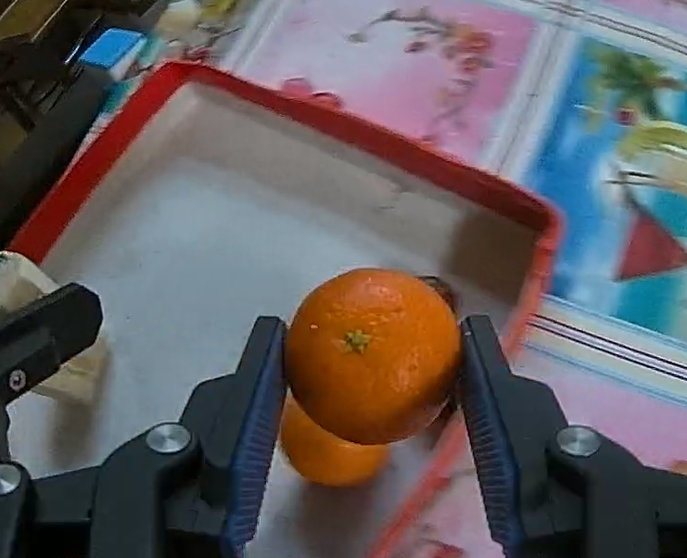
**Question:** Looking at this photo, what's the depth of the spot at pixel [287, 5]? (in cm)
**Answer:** 27.1 cm.

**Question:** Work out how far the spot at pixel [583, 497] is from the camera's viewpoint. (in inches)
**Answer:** 2.7 in.

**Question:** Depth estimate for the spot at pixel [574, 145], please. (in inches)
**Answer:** 8.2 in.

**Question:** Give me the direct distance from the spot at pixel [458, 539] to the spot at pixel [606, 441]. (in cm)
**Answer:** 10.2 cm.

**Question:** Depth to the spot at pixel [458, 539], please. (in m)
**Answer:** 0.161 m.

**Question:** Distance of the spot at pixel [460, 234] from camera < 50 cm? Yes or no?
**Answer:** Yes.

